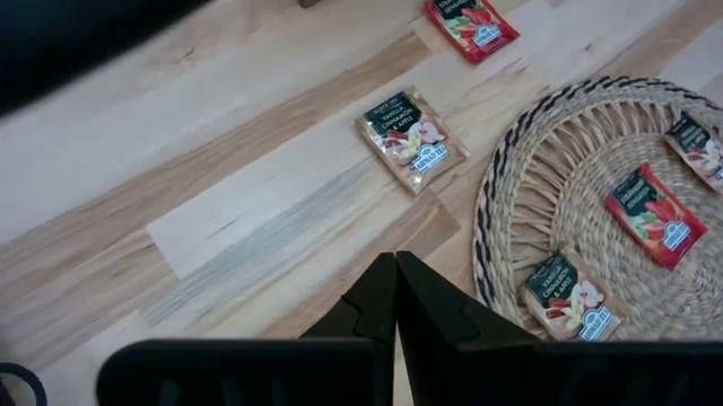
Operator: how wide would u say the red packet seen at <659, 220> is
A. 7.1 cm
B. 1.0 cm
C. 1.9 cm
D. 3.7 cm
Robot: A
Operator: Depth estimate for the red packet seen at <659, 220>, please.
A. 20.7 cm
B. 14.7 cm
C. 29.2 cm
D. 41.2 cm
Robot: C
